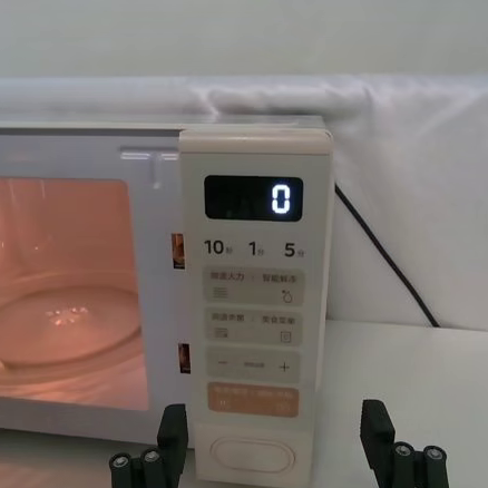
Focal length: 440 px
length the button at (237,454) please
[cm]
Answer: Roughly 5.6 cm
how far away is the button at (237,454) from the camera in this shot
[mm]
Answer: Roughly 292 mm
